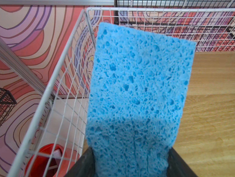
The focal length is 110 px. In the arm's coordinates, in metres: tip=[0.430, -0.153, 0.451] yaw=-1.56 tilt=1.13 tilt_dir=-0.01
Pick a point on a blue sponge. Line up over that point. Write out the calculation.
Blue sponge: at (138, 87)
Where the gripper would land: (128, 155)
Error right in the image ~ 0.004 m
Error up in the image ~ 0.028 m
Image right, in the arm's axes = (cos(yaw), sin(yaw)) = (cos(-1.56), sin(-1.56)) = (0.011, -1.000)
Image up, in the arm's axes = (-sin(yaw), cos(yaw)) = (1.000, 0.011)
Move = error right * image right + error up * image up = 0.004 * (0.011, -1.000) + 0.028 * (1.000, 0.011) = (0.028, -0.004) m
Goal = tip + move = (0.430, -0.153) + (0.028, -0.004) = (0.458, -0.157) m
Length of the move = sqrt(0.028**2 + (-0.004)**2) = 0.028 m
Lined up already (within 0.02 m)? 0.028 >= 0.02, so no
